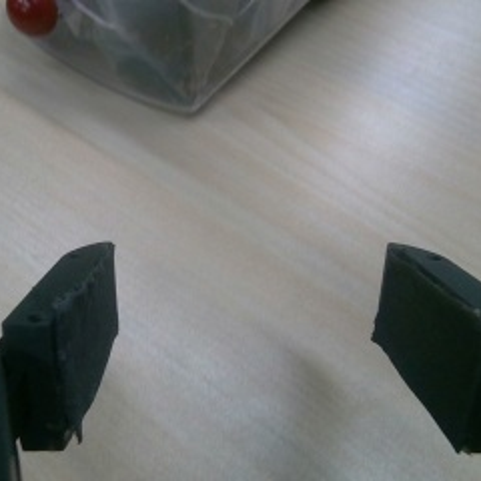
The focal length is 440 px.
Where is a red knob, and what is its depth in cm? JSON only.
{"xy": [39, 25], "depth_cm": 15.6}
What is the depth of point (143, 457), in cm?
11.2
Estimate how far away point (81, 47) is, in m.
0.170
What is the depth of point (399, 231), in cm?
15.8
